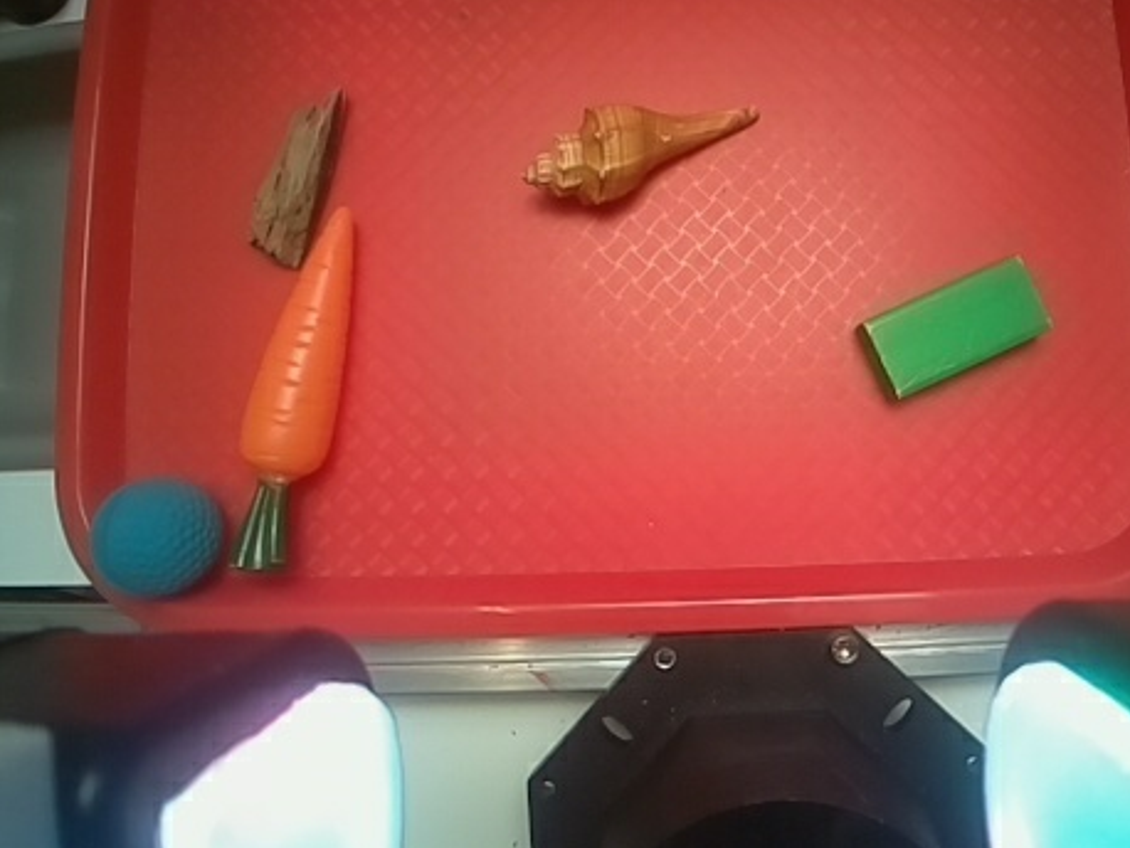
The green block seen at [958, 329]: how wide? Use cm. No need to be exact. Approximately 3 centimeters.
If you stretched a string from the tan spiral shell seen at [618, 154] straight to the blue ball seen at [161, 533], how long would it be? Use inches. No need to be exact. approx 9 inches
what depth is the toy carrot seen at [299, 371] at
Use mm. Approximately 300 millimeters.
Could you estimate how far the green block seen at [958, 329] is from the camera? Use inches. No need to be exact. The depth is 12 inches.
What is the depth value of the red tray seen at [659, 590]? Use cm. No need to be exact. Depth: 30 centimeters.
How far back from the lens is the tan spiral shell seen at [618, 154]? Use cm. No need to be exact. Roughly 31 centimeters from the viewpoint.
